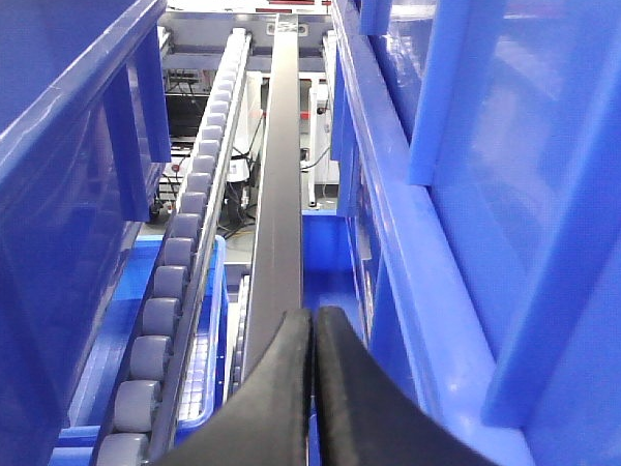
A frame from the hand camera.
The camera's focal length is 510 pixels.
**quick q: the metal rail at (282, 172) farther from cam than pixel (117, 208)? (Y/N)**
Y

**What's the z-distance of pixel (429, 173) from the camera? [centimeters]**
Somewhere near 20.4 cm.

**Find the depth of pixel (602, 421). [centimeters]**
Approximately 12.0 cm.

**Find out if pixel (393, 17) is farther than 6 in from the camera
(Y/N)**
Y

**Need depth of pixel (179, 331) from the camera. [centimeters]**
It's 38.1 cm away.

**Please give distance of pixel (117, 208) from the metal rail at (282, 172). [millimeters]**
About 171 mm apart.

